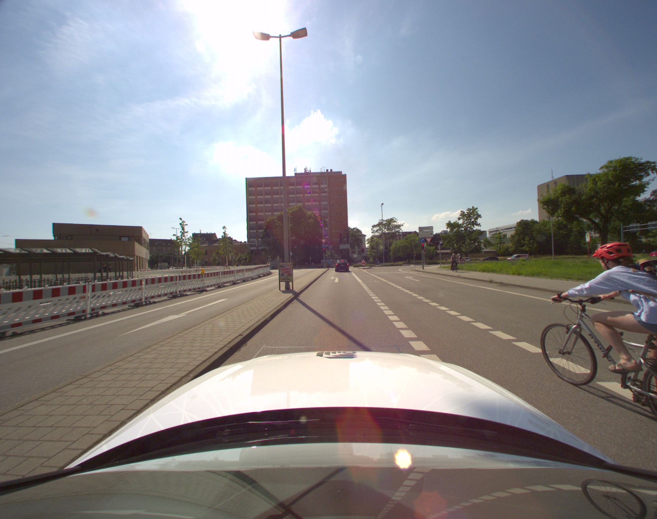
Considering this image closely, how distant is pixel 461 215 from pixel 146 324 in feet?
259

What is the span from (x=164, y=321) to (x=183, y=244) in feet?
64.2

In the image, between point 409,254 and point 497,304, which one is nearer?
point 497,304

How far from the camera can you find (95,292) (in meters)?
8.05

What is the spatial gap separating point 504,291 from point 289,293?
31.3 ft

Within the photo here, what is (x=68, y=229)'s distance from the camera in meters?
32.6

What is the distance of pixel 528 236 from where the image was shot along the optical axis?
5894cm

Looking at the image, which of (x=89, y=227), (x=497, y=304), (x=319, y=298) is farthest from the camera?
(x=89, y=227)

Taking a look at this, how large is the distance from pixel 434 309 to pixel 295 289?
6.25 meters

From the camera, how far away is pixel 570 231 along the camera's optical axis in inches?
2994

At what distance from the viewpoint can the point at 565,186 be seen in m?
28.9

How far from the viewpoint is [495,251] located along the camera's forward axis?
79504mm

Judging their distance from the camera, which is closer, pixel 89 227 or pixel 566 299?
pixel 566 299

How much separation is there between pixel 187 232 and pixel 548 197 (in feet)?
133

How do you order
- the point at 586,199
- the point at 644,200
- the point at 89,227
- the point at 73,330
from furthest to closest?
the point at 644,200
the point at 89,227
the point at 586,199
the point at 73,330

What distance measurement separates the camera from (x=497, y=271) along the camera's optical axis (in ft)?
63.0

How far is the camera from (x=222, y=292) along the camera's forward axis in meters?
12.8

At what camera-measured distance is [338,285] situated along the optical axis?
47.2 feet

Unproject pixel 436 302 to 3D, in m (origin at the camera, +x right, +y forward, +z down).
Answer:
(3.64, 8.65, 1.53)

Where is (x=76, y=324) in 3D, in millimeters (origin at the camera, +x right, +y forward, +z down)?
(-7224, 6932, 1842)

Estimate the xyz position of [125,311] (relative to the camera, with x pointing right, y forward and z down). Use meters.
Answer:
(-7.19, 8.50, 1.83)

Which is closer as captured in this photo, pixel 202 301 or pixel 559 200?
pixel 202 301

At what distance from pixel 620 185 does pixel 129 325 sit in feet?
132
